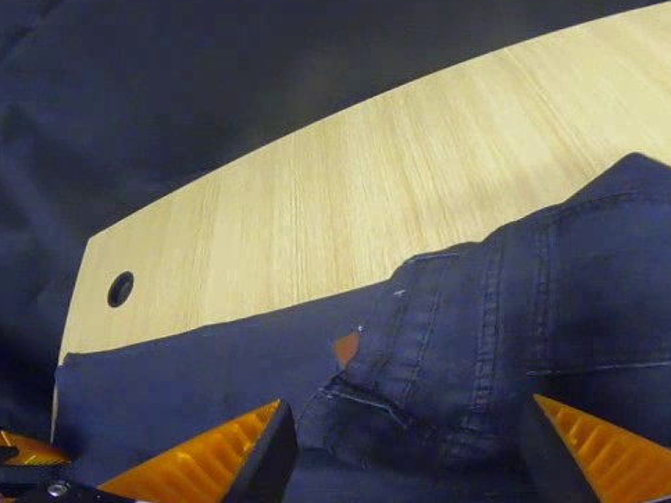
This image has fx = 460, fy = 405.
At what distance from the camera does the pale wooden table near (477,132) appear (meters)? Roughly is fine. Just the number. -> 0.38
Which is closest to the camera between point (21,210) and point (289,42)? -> point (289,42)
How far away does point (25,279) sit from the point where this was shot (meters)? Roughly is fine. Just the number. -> 0.64
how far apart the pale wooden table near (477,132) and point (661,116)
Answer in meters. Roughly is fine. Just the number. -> 0.17
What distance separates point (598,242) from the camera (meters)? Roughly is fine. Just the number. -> 0.22
